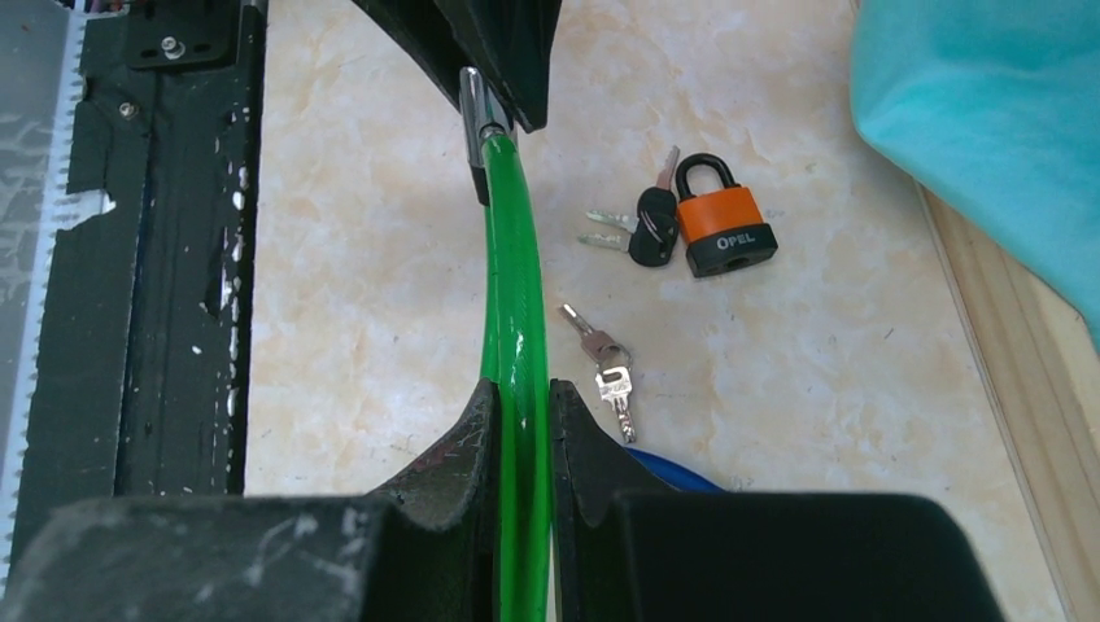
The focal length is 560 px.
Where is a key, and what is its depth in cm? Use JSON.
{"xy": [612, 379], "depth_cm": 30.4}
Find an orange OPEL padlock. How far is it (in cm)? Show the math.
Position in the image: (727, 233)
Edges: (679, 222), (754, 201)
Size in the image = √((754 − 679)² + (222 − 201)²) = 78 px
Physical size ≈ 4.2 cm
Distance = focal length × physical size / size in the image = 560 × 4.2 / 78 = 30.2 cm
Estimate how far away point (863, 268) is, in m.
0.316
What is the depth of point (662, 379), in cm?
30.7
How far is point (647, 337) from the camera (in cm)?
31.3
